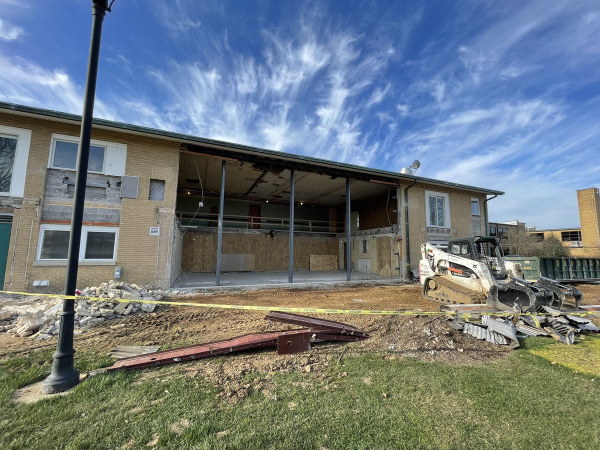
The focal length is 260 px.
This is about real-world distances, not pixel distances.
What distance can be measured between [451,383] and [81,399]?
463 cm

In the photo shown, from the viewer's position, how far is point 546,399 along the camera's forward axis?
123 inches

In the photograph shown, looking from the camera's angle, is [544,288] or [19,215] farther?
[19,215]

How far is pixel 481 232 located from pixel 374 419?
20728mm

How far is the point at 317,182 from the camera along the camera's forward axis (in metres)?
17.7

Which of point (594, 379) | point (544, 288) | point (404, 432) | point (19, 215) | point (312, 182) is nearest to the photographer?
point (404, 432)

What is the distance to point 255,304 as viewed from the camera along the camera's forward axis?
8312mm

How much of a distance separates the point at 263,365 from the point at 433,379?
245cm

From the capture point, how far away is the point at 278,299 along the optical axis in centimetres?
959

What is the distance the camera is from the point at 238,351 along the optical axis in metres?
4.39

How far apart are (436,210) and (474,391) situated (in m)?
16.2

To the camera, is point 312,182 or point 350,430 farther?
point 312,182

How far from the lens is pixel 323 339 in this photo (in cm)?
482

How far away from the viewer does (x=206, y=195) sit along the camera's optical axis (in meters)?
21.4

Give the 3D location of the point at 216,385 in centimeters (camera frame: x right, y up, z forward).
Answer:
(-110, -211, 334)

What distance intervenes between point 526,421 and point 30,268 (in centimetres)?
1362

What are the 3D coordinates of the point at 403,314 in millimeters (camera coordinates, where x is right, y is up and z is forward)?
(2712, -2346, 6676)

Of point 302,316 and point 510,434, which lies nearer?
point 510,434

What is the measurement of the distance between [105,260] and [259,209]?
14.5 meters

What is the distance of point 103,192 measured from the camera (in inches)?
404

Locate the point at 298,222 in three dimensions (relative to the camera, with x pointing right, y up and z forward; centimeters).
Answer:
(-17, 26, 2445)

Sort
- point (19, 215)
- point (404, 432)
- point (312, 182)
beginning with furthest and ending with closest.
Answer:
point (312, 182), point (19, 215), point (404, 432)

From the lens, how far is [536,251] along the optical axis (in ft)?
81.5
